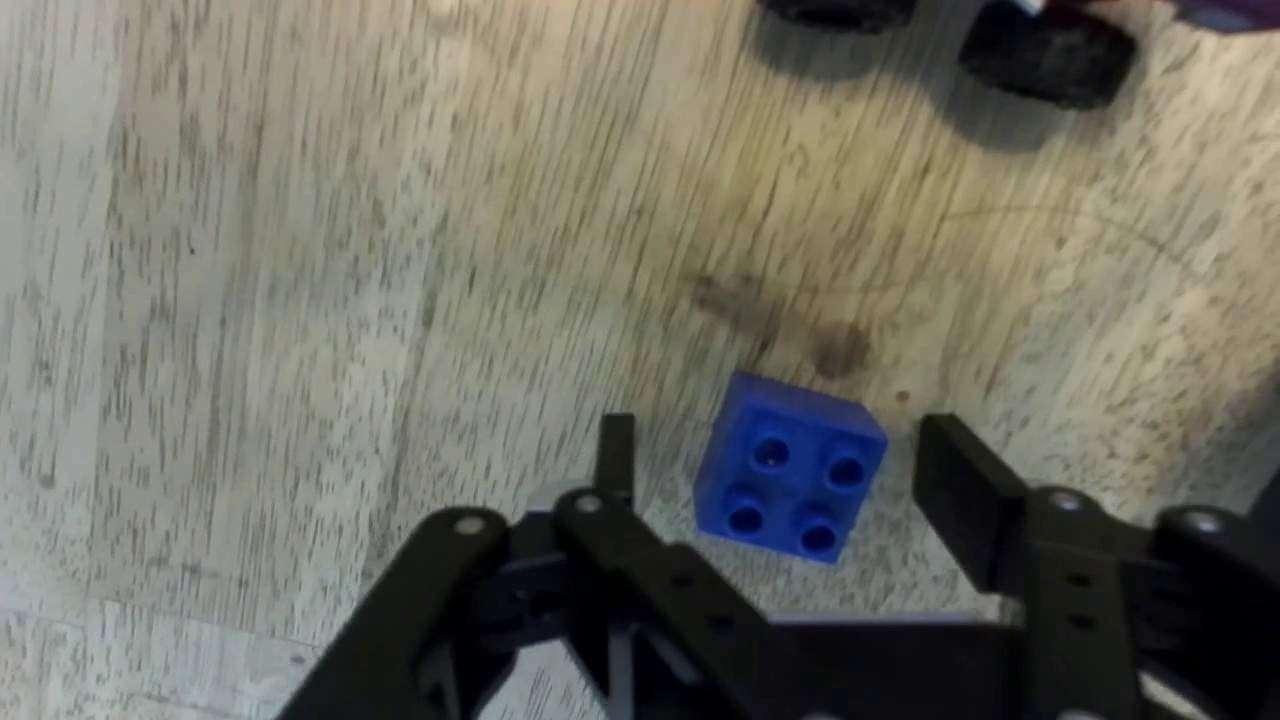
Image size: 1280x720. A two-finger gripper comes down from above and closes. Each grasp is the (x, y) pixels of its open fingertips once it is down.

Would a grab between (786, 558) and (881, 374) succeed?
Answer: Yes

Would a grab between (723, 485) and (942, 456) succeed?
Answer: No

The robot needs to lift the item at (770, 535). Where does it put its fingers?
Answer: [[661, 424], [891, 485]]

